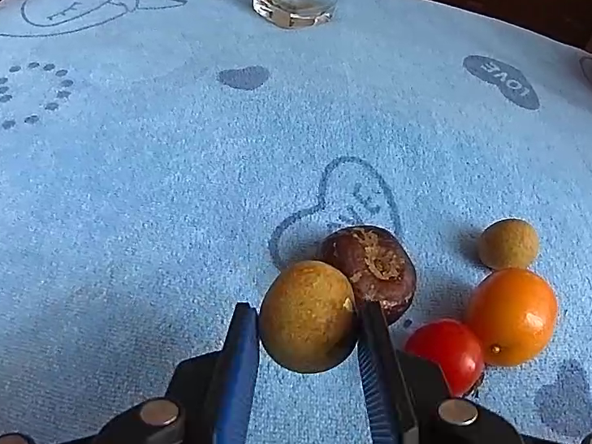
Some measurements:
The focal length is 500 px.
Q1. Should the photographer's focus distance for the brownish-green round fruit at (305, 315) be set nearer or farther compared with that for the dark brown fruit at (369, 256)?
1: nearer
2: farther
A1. 1

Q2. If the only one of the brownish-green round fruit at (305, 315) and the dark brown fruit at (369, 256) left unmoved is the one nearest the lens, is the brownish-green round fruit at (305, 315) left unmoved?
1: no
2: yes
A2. 2

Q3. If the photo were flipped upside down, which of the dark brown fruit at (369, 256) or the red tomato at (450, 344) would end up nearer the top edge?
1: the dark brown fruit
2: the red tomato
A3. 2

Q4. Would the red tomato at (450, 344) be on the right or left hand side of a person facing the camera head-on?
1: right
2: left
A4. 2

